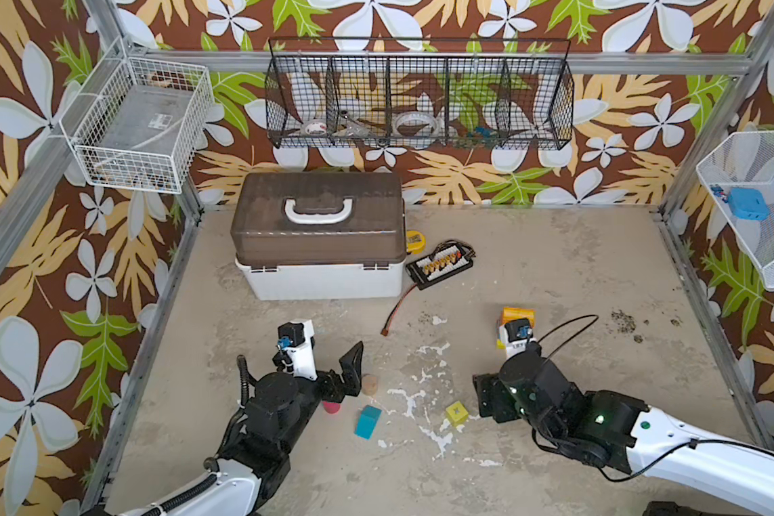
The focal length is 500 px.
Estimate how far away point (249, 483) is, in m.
0.601
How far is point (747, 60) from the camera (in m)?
0.946
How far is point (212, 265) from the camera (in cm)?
112.2
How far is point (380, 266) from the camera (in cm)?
94.1
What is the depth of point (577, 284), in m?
1.096
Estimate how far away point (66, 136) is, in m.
0.740
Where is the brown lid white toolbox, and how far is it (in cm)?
(325, 235), 89.0 cm
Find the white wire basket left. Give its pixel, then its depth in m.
(138, 125), 0.870 m
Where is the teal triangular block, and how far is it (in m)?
(366, 420), 0.883 m
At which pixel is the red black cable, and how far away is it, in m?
(387, 330), 1.010 m
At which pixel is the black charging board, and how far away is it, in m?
(450, 257), 1.109 m
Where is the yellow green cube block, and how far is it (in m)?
(456, 412), 0.877 m
